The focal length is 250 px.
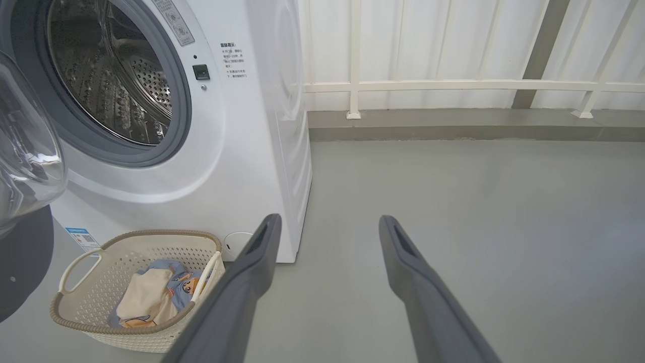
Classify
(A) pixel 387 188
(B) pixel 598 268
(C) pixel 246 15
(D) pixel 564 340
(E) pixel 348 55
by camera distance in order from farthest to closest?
(E) pixel 348 55, (A) pixel 387 188, (B) pixel 598 268, (D) pixel 564 340, (C) pixel 246 15

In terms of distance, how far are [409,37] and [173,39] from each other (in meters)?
1.033

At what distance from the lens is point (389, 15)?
3.402ft

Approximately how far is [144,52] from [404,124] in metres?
0.980

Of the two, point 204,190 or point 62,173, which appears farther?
point 204,190

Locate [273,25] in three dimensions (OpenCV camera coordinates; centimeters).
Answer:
(-8.3, -26.1, 41.0)

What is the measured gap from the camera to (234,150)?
0.426m

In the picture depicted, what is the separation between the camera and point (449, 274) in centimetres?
56.6

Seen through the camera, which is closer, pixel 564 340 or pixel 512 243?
pixel 564 340

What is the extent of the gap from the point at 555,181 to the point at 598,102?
68.5cm

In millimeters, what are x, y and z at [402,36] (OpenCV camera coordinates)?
(342, -624, 1056)

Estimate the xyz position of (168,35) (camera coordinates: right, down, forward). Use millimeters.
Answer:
(-224, -212, 348)

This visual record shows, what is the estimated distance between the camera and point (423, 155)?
104.0 centimetres

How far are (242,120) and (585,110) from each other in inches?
60.30

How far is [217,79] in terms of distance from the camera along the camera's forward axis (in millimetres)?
375

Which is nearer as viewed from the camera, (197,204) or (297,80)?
(197,204)

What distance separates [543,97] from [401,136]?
2.440 feet

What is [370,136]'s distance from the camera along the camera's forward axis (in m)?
1.158

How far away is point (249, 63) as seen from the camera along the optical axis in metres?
0.346

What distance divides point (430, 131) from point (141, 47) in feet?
3.543

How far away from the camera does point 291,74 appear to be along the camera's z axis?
55.8cm

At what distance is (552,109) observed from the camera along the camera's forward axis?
3.914ft

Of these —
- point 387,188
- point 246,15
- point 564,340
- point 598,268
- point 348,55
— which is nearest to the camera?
point 246,15
